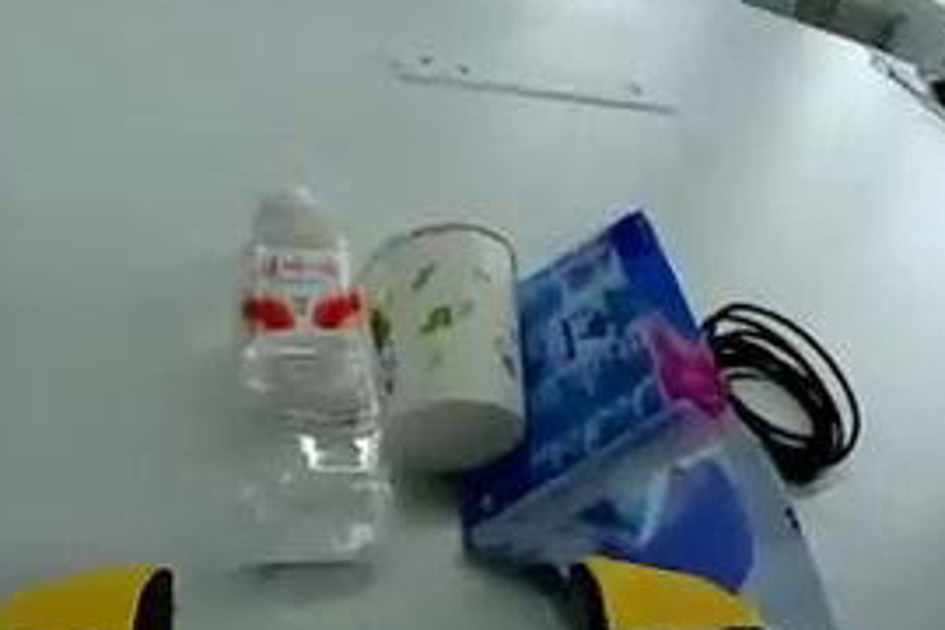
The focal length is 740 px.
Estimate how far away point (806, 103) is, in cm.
84.7
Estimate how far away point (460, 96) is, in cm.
57.2
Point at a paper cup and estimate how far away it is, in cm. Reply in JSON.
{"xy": [439, 281], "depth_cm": 27.7}
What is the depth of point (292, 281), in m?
0.27
